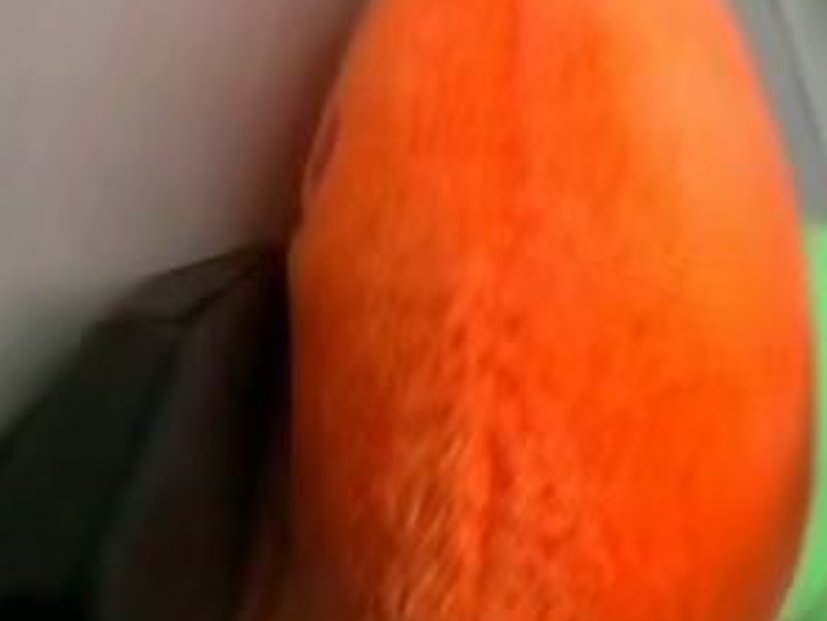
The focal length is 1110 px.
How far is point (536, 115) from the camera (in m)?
0.08
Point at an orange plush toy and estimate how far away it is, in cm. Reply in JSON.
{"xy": [555, 332], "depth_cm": 7.8}
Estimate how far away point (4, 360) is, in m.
0.08
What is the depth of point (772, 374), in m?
0.09
